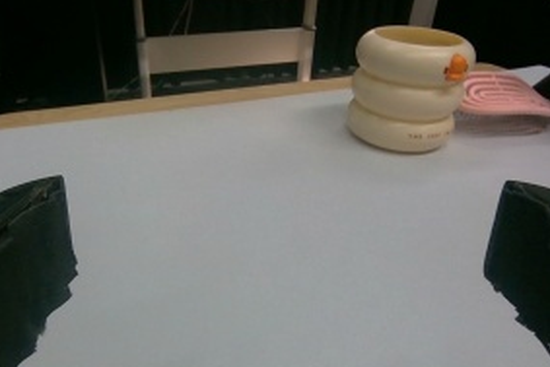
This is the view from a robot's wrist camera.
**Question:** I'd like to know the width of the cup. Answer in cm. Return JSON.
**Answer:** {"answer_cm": 9.9}

